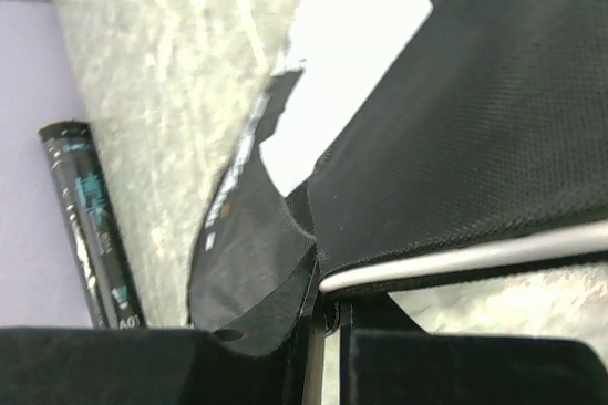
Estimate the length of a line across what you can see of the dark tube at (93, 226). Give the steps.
True size ≈ 6.6 cm
Edge pixels: (69, 233), (115, 220)
Apparent size = √((115 − 69)² + (233 − 220)²) = 48 px
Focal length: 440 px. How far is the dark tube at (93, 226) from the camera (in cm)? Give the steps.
Depth = focal length × true size / apparent size = 440 × 6.6 / 48 = 60.5 cm
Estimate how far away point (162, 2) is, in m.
0.36
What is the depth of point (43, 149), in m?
0.66
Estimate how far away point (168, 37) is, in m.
0.37
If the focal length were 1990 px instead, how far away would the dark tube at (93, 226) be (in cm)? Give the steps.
Depth = focal length × true size / apparent size = 1990 × 6.6 / 48 = 273.6 cm
